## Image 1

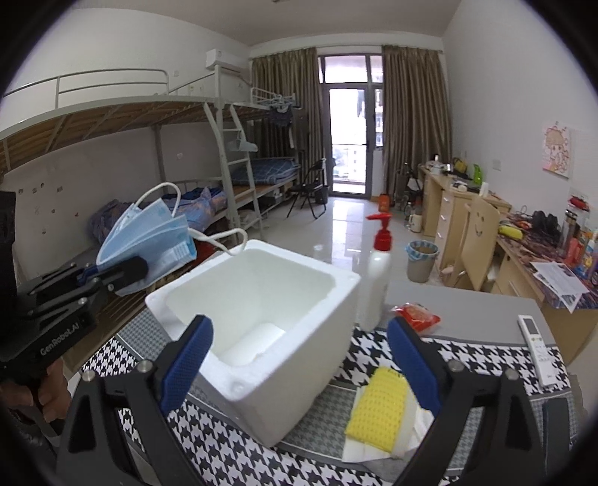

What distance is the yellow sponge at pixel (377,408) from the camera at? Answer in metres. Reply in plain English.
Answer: About 0.214 m from the camera.
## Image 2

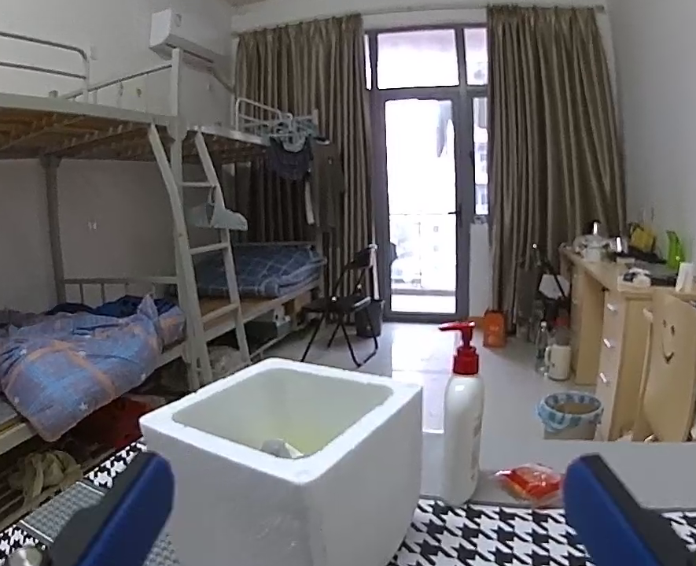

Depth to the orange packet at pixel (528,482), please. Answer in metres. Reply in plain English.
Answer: Close to 0.470 m.
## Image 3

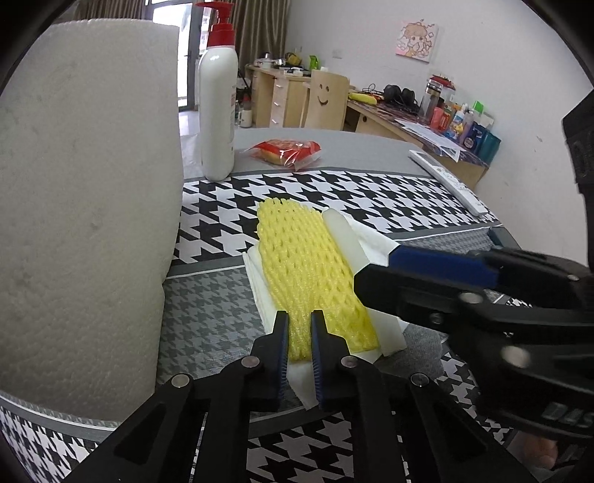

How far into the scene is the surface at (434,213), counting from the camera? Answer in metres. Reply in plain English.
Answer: It's roughly 0.263 m from the lens.
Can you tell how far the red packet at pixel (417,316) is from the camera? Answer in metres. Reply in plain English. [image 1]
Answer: The camera is 0.356 m from the red packet at pixel (417,316).
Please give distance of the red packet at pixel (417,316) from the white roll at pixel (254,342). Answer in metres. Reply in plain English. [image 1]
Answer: Close to 0.280 m.
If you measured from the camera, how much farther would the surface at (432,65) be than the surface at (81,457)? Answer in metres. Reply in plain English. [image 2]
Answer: 2.230 m more distance.
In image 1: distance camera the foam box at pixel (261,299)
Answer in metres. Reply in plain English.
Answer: Looks like 0.355 m.
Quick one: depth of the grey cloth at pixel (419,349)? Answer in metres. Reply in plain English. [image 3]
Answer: Estimated at 0.116 m.
